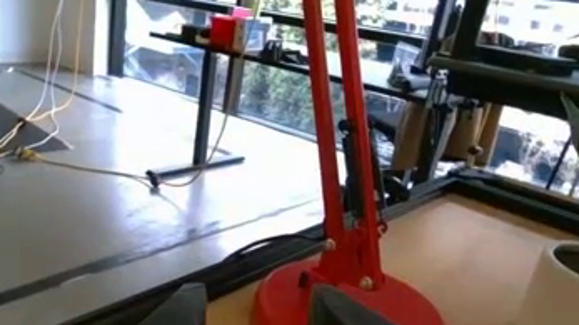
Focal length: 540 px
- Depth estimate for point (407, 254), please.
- It's 0.576m away.
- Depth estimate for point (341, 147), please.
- It's 0.428m away.
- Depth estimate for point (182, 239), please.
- It's 2.269m away.
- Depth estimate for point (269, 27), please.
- It's 2.798m away.
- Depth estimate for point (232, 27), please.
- It's 2.695m away.
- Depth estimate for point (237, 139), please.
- It's 3.792m away.
